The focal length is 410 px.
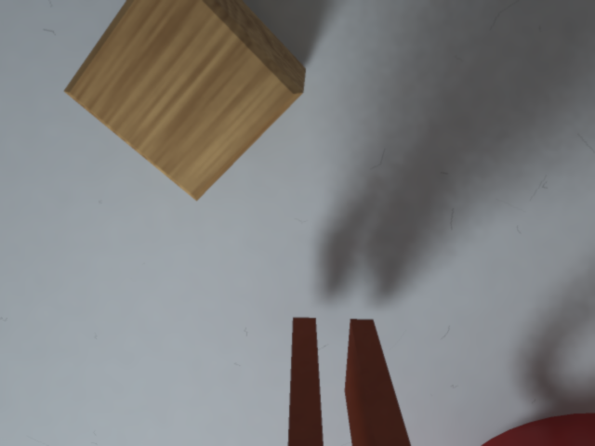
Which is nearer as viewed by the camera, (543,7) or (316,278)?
(543,7)

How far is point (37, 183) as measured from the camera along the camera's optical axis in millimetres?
112

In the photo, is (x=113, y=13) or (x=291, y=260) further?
(x=291, y=260)

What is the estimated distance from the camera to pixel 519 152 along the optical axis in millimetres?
103

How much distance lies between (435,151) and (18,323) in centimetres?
14.1

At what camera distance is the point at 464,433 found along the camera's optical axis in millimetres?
156

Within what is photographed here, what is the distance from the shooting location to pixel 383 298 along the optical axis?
12.7 centimetres

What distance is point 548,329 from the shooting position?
0.13 metres

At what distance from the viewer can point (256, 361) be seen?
0.464ft

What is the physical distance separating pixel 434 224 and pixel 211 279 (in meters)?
0.07

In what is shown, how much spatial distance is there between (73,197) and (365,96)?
0.270 feet

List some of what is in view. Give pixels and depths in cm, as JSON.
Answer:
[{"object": "cube", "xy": [188, 85], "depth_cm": 6.9}]

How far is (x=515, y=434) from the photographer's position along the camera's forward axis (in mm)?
151

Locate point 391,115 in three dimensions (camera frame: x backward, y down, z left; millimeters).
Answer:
(-100, -26, -23)

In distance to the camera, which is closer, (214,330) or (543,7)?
(543,7)

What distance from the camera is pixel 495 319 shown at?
12.9 centimetres

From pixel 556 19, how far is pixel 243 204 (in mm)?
84

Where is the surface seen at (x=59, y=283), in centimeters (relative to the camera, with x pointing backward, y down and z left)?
(-12.8, 1.9, 7.4)
